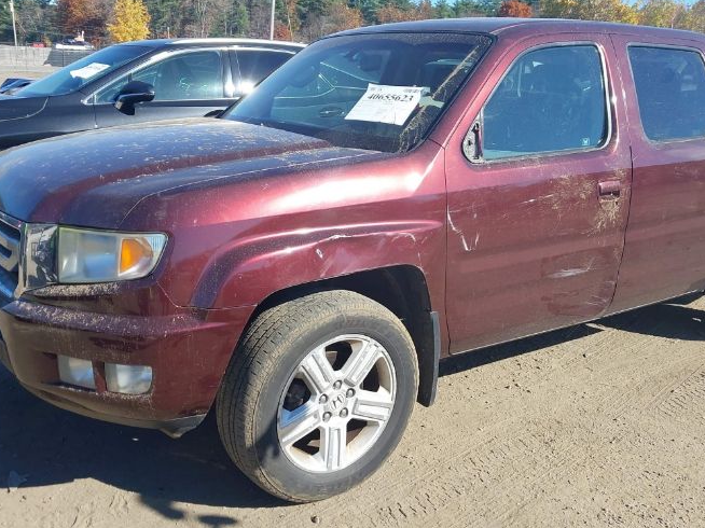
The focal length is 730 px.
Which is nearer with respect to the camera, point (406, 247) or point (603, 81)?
point (406, 247)

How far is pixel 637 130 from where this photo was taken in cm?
377

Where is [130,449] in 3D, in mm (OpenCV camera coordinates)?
(-1002, 841, 3352)

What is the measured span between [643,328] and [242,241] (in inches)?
134

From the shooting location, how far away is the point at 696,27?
4672 centimetres

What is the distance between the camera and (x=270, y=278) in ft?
8.75

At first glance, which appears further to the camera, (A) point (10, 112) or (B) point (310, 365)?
(A) point (10, 112)

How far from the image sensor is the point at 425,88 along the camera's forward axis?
3398mm

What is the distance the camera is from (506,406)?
12.5 feet

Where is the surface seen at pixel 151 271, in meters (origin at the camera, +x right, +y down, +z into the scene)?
(-0.69, 0.02, 2.54)

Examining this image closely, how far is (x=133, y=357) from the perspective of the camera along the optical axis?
2.55 meters

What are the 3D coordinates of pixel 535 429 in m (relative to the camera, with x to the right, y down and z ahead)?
(0.90, 0.81, 3.59)

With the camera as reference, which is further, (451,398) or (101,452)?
(451,398)

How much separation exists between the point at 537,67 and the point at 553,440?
5.94ft

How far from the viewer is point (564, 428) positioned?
3.62 meters

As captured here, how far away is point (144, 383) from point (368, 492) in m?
1.07

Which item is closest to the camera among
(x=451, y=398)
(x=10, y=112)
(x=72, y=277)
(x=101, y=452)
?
(x=72, y=277)

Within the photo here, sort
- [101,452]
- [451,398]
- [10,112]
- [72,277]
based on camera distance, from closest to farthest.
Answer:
1. [72,277]
2. [101,452]
3. [451,398]
4. [10,112]

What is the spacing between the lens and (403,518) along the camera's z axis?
2.89 meters

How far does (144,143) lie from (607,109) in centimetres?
228

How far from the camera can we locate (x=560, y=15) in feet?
152

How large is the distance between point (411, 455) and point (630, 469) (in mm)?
978

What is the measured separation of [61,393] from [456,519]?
158cm
